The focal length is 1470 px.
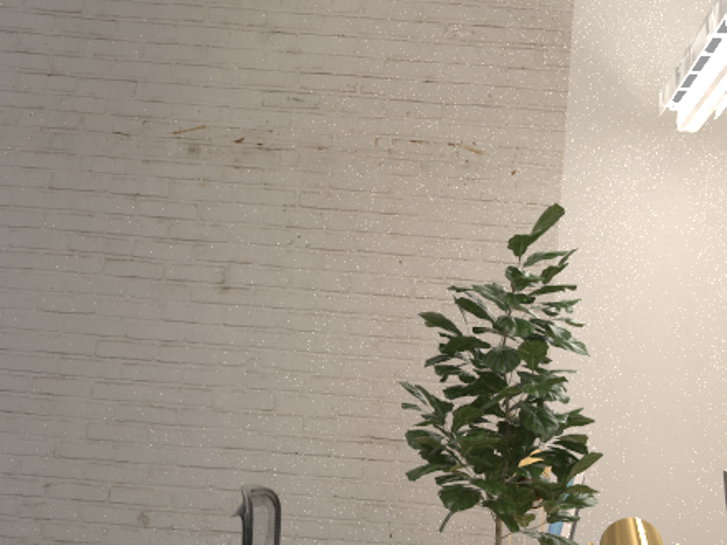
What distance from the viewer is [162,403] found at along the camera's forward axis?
18.1 feet

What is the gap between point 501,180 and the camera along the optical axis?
550 centimetres

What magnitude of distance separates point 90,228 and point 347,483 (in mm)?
1360

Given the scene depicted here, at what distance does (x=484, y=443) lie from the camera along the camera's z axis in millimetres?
3063

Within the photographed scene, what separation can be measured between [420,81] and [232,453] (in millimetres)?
1560

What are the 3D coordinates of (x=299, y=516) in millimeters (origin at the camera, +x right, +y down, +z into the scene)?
(-230, 893, 5442)

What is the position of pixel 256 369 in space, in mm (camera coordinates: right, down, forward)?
(-393, 358, 5501)

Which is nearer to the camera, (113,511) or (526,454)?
(526,454)

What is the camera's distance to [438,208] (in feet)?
18.1

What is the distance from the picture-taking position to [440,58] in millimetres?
5562

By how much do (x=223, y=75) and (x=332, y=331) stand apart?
1065 mm

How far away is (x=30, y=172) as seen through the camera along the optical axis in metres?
5.63

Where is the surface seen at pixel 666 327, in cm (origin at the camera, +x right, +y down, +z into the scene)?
(113, 21, 541)

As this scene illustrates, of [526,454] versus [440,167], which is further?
[440,167]

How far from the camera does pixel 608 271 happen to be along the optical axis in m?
5.44

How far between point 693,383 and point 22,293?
8.28 feet

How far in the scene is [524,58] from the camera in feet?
18.2

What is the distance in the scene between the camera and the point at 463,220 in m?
5.50

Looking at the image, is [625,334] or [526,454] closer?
[526,454]

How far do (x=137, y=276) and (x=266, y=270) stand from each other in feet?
1.58

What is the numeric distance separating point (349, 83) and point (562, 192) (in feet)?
2.99
